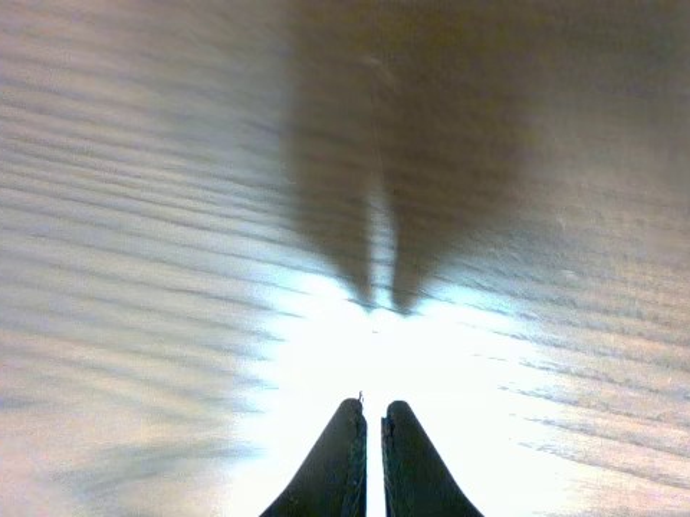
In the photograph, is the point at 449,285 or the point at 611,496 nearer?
the point at 449,285

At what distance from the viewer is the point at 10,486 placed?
0.140 m

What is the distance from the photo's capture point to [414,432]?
7.6cm

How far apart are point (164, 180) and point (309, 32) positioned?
0.040 metres

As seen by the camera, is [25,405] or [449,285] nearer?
[449,285]

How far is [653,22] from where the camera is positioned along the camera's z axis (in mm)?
71

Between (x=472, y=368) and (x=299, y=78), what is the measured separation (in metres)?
0.071

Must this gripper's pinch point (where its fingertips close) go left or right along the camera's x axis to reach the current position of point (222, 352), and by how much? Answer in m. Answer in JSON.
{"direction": "left", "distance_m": 0.034}

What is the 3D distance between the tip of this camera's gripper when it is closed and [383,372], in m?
0.015

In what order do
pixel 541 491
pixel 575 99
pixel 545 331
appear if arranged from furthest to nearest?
pixel 541 491
pixel 545 331
pixel 575 99

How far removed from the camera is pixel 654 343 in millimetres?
97

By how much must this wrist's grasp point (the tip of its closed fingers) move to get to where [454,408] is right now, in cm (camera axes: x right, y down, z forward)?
(2.1, 0.2, 1.5)

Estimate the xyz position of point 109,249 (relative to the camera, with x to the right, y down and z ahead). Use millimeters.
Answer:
(-49, -2, 101)

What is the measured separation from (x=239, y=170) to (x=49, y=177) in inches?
1.53

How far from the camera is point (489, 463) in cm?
11.7

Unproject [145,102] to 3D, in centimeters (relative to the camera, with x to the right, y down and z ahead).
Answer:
(-3.6, -2.8, 8.7)

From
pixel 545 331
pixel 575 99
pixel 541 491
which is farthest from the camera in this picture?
pixel 541 491

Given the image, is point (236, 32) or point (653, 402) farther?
point (653, 402)

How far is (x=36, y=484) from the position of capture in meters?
0.139

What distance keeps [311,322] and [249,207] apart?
29 mm

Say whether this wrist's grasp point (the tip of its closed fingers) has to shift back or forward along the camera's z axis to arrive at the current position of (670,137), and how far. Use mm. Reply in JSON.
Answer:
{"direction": "back", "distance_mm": 17}

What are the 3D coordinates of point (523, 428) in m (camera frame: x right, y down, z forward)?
(0.044, 0.042, 0.111)

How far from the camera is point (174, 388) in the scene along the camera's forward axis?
117 millimetres

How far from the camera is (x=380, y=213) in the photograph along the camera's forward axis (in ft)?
0.298

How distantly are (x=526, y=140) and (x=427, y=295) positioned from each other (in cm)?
3.6

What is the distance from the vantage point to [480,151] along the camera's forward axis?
8.4 cm
